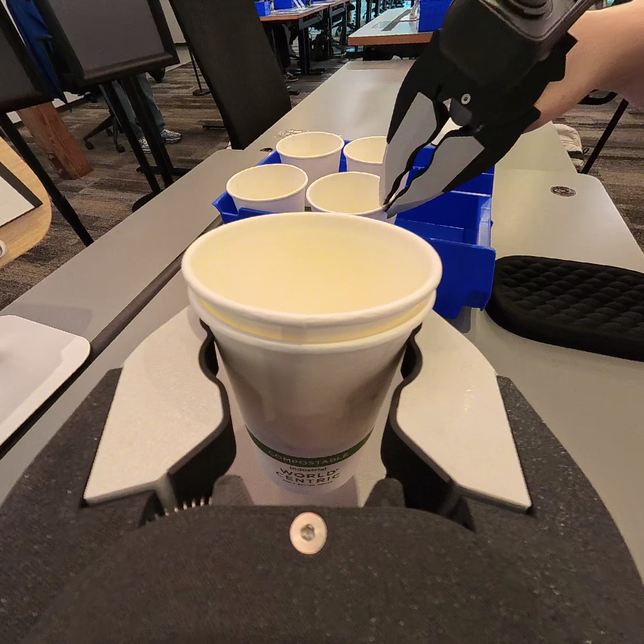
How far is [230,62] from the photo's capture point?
0.973m

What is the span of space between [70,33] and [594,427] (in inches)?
38.57

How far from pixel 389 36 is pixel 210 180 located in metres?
1.411

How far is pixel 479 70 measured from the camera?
0.457 feet

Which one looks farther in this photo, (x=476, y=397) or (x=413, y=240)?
(x=413, y=240)

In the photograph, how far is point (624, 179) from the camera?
1953 millimetres

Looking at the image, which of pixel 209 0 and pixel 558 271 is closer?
pixel 558 271

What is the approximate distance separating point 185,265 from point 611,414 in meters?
0.346

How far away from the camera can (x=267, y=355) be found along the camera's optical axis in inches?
3.45

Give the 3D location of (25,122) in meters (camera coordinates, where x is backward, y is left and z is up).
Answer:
(-2.073, 2.115, 1.422)

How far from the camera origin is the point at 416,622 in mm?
42

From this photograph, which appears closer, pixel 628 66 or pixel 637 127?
pixel 628 66

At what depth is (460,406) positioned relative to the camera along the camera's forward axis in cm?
7.9

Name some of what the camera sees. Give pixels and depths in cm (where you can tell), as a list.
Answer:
- single cup (344,194): 33.6 cm
- nested cups (308,349): 8.1 cm
- blue bin (456,239)

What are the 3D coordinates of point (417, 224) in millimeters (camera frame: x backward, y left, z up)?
(-463, -142, 147)

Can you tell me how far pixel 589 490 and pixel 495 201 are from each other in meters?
0.551

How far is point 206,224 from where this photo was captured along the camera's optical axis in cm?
49.1

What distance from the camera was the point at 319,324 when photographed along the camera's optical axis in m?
0.077
